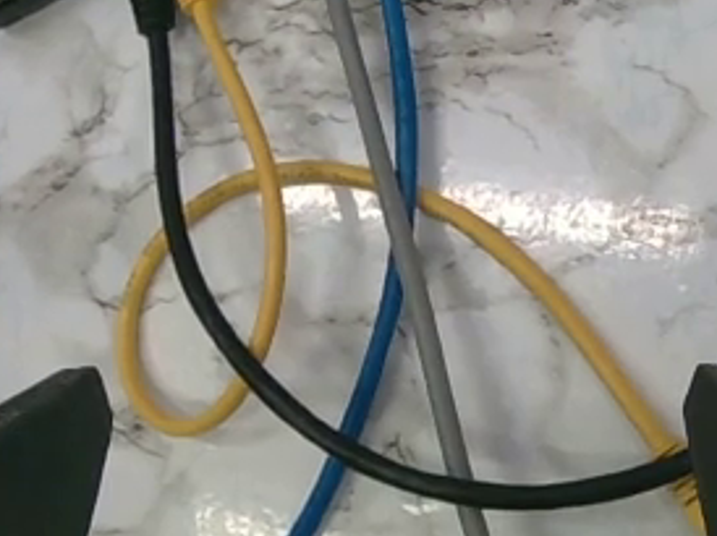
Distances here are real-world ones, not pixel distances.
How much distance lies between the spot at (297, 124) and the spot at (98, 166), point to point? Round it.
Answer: 7cm
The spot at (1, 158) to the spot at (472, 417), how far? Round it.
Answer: 19cm
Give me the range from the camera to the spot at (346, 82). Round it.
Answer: 30cm
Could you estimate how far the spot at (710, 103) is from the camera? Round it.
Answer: 26cm
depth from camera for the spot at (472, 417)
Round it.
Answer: 27cm
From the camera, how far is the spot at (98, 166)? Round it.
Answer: 34cm
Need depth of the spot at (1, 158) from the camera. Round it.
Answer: 36cm
